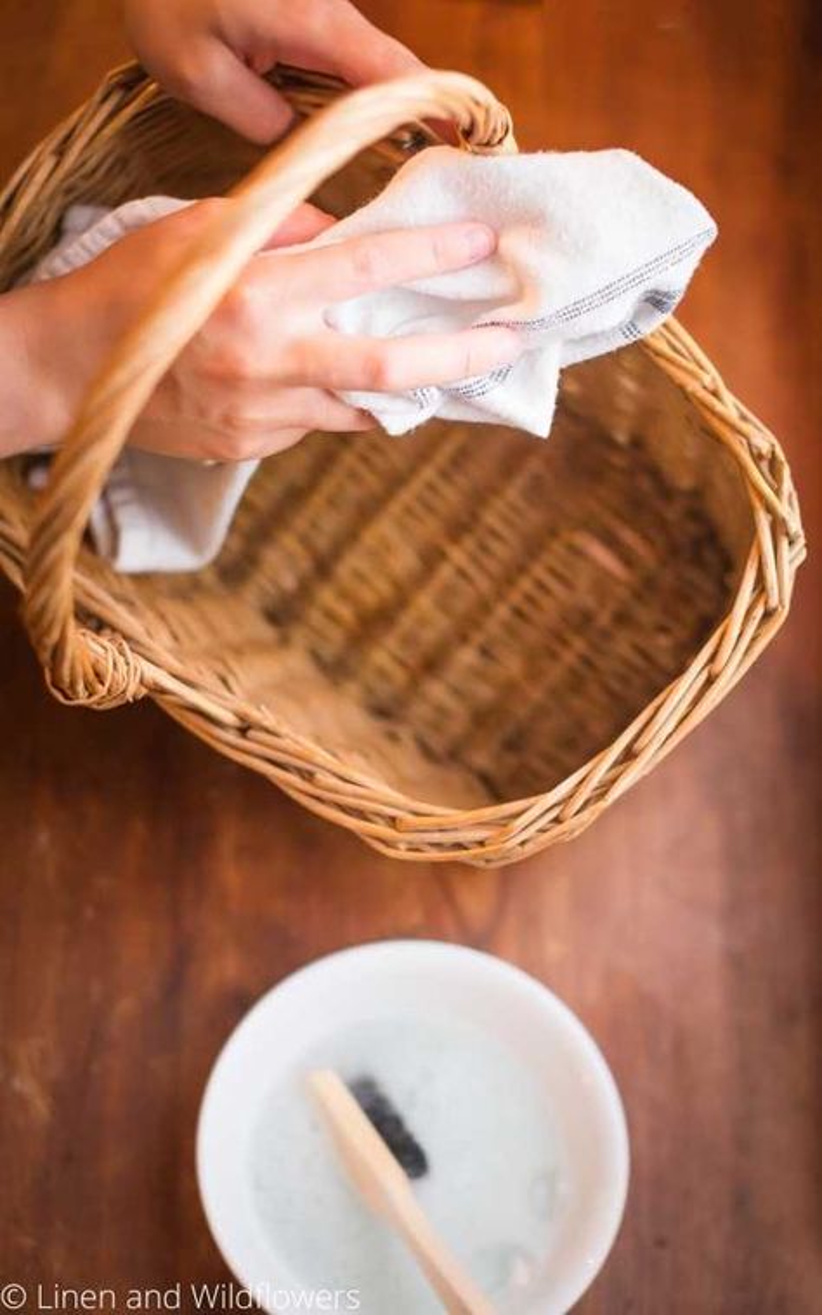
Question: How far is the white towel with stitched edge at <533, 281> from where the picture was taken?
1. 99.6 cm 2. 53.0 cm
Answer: 2

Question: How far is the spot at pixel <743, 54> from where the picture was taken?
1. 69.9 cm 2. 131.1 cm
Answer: 1

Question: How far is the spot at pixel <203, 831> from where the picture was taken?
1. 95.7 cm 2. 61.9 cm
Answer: 2

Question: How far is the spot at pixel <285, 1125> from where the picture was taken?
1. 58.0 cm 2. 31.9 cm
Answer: 1

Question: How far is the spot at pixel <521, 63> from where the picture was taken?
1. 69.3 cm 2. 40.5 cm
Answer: 1

